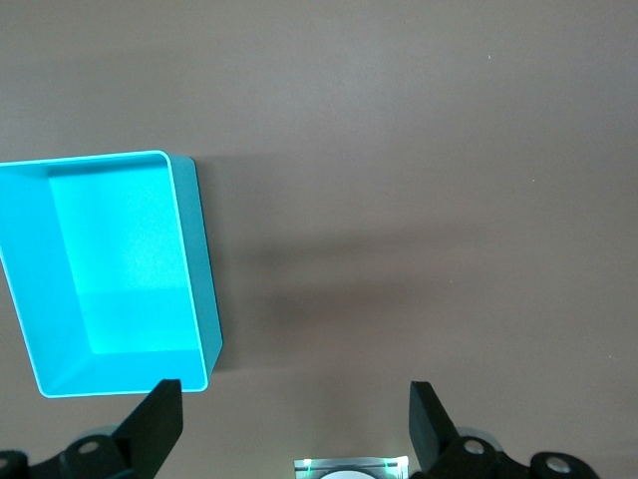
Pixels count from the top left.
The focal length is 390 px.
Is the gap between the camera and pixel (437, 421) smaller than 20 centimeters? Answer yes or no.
Yes.
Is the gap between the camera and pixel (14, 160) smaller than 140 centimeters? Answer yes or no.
Yes.
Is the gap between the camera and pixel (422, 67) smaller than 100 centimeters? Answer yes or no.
Yes.
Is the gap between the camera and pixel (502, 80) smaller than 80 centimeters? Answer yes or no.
Yes.
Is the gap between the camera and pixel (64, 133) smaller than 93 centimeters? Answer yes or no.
Yes.
